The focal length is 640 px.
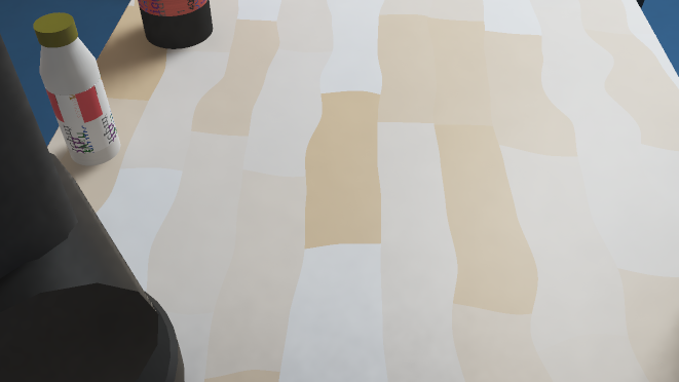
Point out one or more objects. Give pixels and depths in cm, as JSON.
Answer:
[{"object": "bottle", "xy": [76, 90], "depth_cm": 49.7}]

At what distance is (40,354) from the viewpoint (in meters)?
0.28

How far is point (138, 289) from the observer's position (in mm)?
299

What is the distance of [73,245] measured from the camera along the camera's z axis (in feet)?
0.94

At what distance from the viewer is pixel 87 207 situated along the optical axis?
332 mm

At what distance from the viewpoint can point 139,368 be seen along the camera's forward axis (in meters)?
0.33

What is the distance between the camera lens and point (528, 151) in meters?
0.58

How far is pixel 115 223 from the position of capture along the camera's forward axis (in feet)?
1.66
